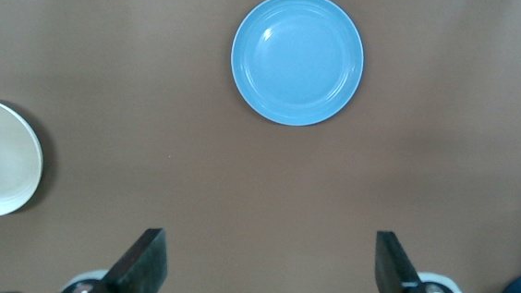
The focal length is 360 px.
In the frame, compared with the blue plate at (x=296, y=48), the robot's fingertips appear lower.
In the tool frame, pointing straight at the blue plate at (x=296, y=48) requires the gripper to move up.
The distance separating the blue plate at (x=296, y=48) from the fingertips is 42 centimetres.
